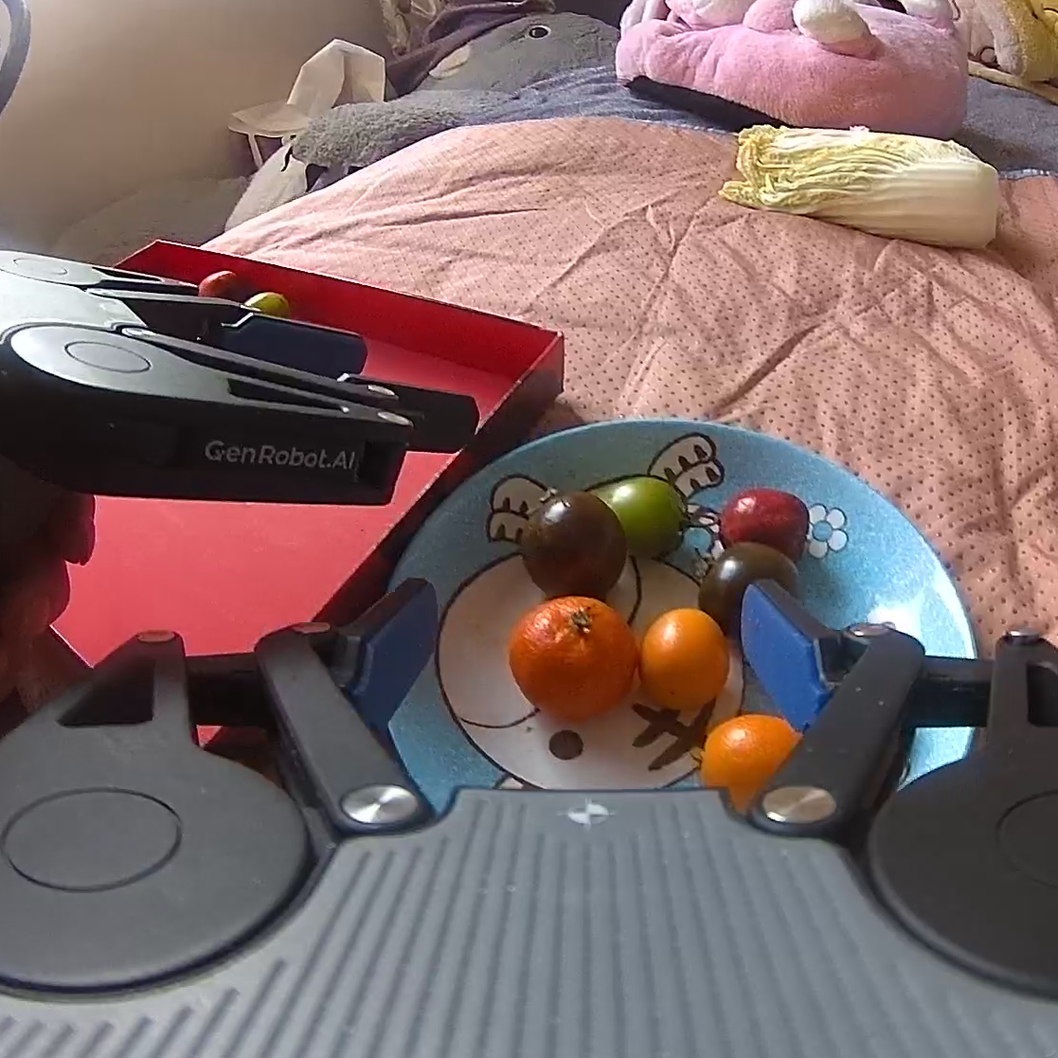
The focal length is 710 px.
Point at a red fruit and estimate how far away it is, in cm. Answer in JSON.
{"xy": [758, 515], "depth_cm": 25.9}
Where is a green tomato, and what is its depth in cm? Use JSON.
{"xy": [652, 511], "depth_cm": 26.4}
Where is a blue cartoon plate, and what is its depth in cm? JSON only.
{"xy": [462, 729], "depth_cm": 21.4}
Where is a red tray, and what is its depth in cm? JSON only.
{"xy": [210, 571], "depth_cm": 25.7}
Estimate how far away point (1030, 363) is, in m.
0.342
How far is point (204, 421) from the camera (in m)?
0.114
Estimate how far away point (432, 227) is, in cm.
48.1
